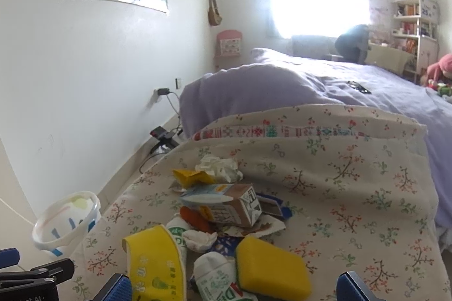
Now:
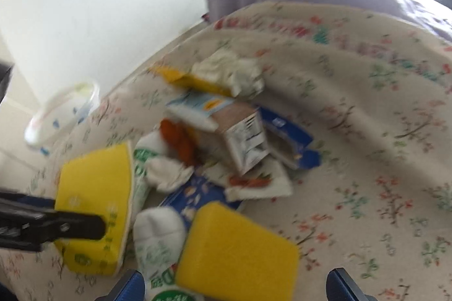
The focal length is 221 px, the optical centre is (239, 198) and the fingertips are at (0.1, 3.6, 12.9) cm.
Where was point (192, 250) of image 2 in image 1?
[246, 266]
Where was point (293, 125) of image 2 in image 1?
[267, 196]
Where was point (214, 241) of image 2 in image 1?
[258, 257]
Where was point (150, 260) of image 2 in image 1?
[214, 286]
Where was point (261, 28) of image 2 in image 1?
[230, 135]
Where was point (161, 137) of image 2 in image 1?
[182, 219]
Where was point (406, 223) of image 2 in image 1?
[362, 229]
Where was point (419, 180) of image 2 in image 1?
[358, 197]
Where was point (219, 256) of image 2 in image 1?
[264, 266]
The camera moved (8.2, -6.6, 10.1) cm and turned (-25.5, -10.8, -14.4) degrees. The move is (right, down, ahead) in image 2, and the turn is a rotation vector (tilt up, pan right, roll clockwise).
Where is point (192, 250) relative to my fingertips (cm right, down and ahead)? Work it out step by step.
Same point in image 1: (246, 266)
Lens distortion: small
Corrected for the turn = (246, 266) rotated by (25.5, 10.8, 14.4) degrees = (283, 171)
Parallax in x = 283 - 192 = 91 px
Pixels from centre = 283 - 239 = 44 px
Depth = (focal length * move right - pixels from centre * move ahead) / parallax = (221 * 8.2 - 44 * 10.1) / 91 = (1812.2 - 444.4) / 91 = 1367.8 / 91 = 15.0 cm
Right of the camera ≈ -3.3 cm
Down from the camera ≈ 3.7 cm
From the fingertips = (right, down, depth) - fingertips = (-3.3, 3.7, 15.0) - (0.1, 3.6, 12.9) = (-3.4, 0.1, 2.1) cm
Would the fingertips close on that exact spot? no
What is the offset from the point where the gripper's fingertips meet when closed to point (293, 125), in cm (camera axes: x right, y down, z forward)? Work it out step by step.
Same point in image 1: (267, 196)
Lens distortion: too large to triangulate
Depth by eye ≈ 24.4 cm
Right of the camera ≈ 6.4 cm
Down from the camera ≈ -8.5 cm
From the fingertips = (right, down, depth) - fingertips = (6.4, -8.5, 24.4) - (0.1, 3.6, 12.9) = (6.3, -12.1, 11.5) cm
Would the fingertips close on that exact spot? no
